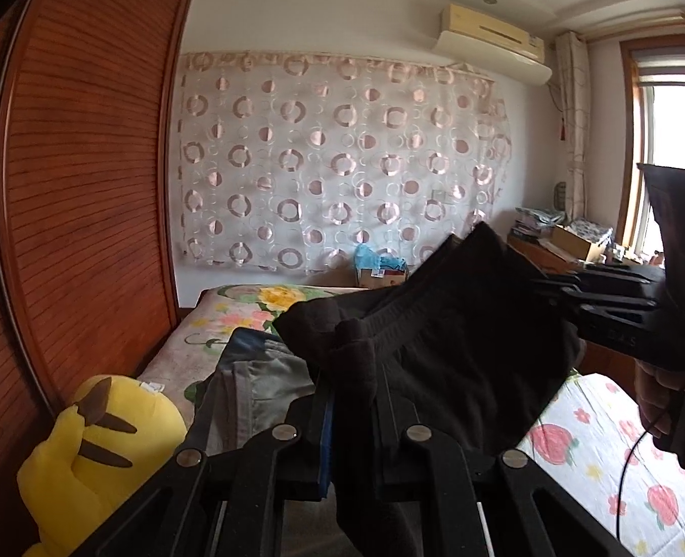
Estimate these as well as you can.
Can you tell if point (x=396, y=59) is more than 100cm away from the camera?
Yes

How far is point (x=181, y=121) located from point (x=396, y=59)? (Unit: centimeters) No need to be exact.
141cm

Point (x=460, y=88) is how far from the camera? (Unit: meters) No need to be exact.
1.67m

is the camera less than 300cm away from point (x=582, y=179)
Yes

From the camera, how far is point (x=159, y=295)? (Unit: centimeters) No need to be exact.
97cm

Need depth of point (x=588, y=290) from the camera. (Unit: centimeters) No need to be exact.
16cm

